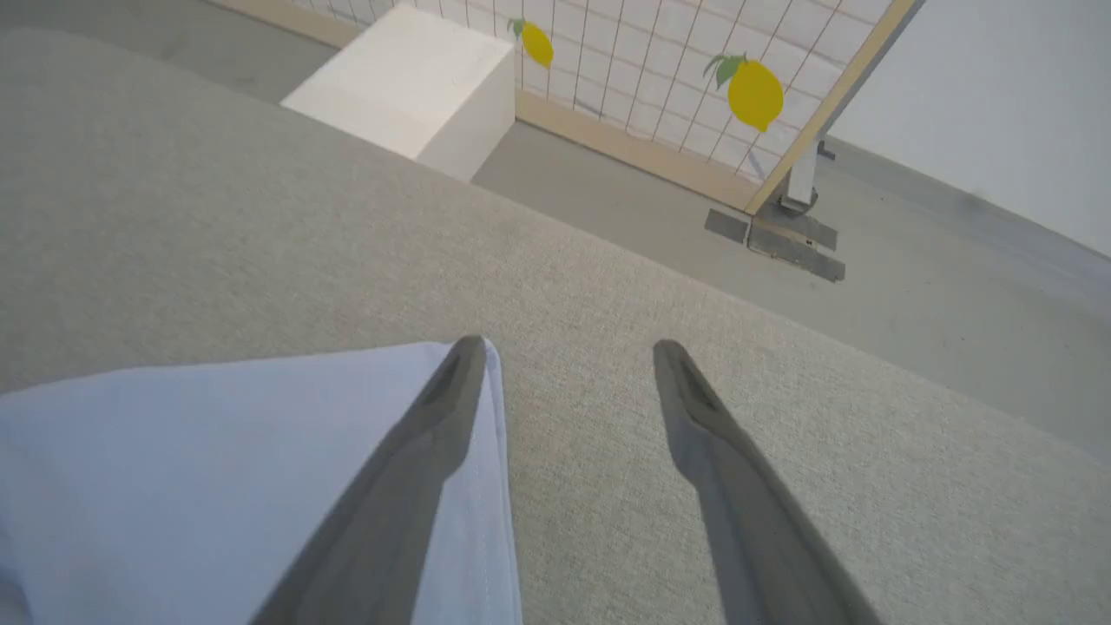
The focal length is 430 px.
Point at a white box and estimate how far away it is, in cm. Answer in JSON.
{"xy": [416, 86], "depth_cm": 61.5}
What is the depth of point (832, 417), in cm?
23.0
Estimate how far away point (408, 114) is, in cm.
58.8
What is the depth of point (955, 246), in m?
0.771
